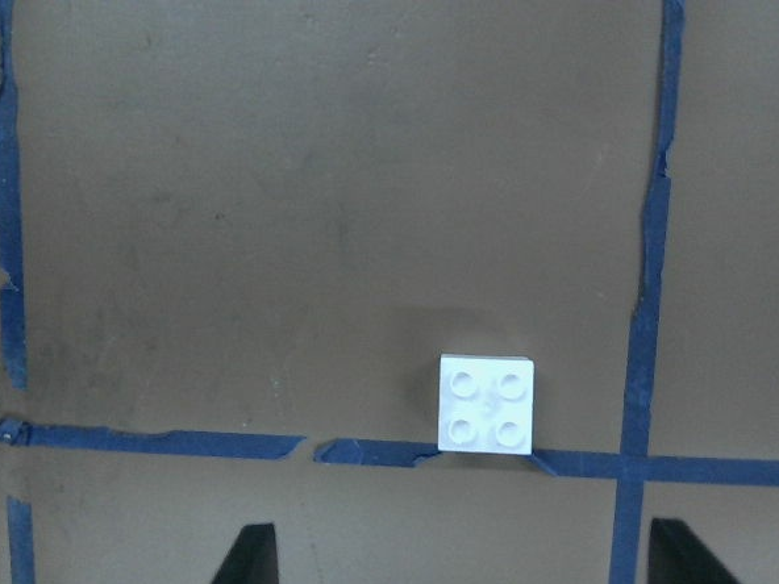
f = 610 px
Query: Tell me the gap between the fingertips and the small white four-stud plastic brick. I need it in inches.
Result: 2.3
